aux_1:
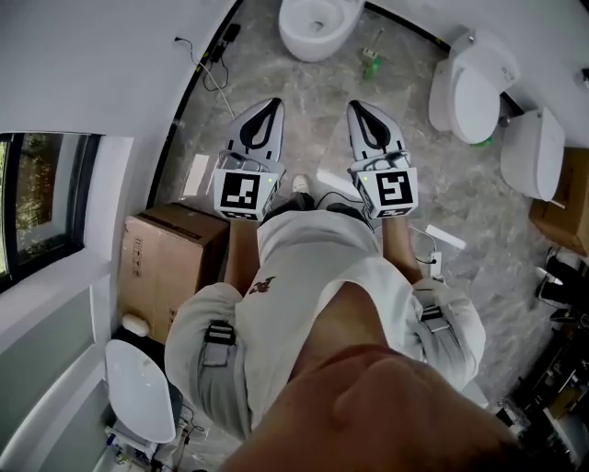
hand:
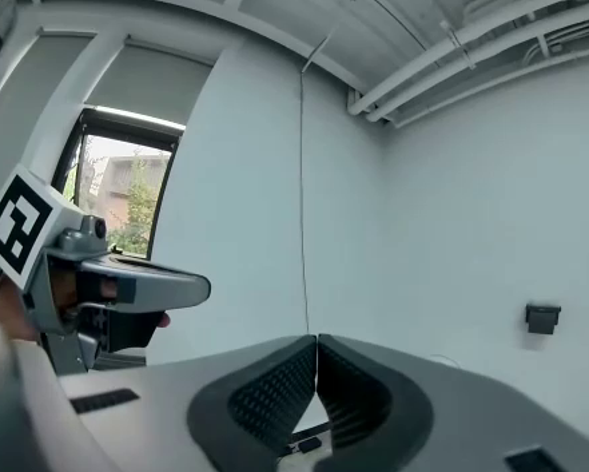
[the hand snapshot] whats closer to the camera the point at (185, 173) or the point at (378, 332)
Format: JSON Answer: {"result": "point at (185, 173)"}
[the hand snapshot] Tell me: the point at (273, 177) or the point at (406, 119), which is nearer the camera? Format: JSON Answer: {"result": "point at (273, 177)"}
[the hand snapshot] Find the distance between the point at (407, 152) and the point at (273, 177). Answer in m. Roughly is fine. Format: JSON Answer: {"result_m": 1.2}
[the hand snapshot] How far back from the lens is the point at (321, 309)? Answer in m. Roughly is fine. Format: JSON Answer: {"result_m": 1.2}
